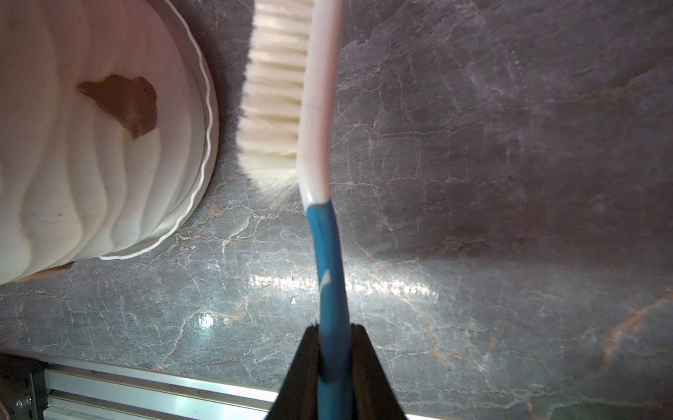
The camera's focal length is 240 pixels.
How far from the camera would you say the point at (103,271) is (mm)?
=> About 237 mm.
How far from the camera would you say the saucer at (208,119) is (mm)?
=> About 184 mm.
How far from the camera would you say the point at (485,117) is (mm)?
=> About 154 mm.
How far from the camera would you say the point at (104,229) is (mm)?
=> About 142 mm.
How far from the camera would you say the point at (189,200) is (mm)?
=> About 192 mm.
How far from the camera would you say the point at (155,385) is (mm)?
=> About 233 mm.
